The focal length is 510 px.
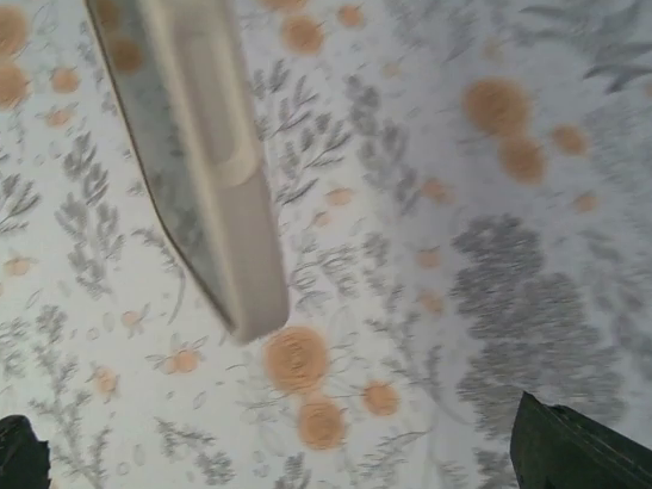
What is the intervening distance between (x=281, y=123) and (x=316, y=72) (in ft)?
0.15

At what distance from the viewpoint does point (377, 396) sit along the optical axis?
309 millimetres

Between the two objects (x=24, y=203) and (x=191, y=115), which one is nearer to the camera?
(x=191, y=115)

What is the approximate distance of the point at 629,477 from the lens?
72mm

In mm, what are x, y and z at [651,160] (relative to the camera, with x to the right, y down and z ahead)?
(225, -58, 377)

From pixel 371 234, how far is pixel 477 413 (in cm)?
12.7

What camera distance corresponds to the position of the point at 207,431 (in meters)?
0.29

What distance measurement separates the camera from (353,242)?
329mm

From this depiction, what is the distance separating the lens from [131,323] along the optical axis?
0.30m

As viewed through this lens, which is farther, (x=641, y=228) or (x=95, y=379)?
(x=641, y=228)

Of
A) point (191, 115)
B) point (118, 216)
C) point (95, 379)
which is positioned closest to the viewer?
point (191, 115)

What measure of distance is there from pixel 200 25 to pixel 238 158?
0.81 inches

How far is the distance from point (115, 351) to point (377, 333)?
0.16m

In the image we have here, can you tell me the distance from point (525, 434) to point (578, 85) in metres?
0.35

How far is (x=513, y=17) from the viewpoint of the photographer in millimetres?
388

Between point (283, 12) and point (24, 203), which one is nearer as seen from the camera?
point (24, 203)

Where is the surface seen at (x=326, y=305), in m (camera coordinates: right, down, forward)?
(-0.001, 0.038, 0.317)

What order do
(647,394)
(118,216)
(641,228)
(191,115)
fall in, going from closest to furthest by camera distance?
1. (191,115)
2. (118,216)
3. (647,394)
4. (641,228)

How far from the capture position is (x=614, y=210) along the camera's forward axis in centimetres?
36.3

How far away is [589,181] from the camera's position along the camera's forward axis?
14.38 inches

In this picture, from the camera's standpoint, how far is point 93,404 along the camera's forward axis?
282 mm

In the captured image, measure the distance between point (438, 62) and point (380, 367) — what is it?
0.703ft

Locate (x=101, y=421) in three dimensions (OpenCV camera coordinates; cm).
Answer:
(-12.9, 10.2, 28.0)
